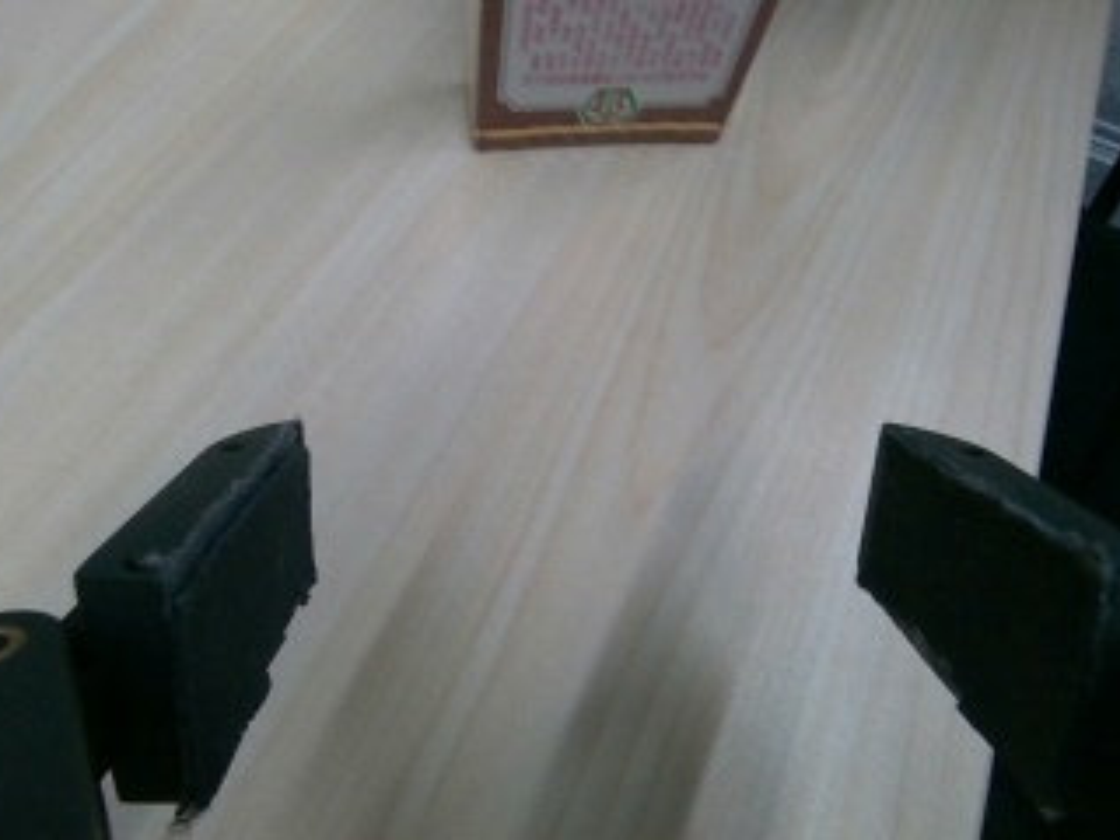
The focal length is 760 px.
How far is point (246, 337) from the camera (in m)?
0.149
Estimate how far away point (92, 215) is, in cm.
15.8
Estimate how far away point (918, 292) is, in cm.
16.9
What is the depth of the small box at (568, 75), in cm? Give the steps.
True span ≈ 5.9 cm
Opposite edges: (474, 75), (743, 75)
Apparent span = 743 − 474 = 269 px
Distance = focal length × true span / apparent span = 760 × 5.9 / 269 = 16.7 cm
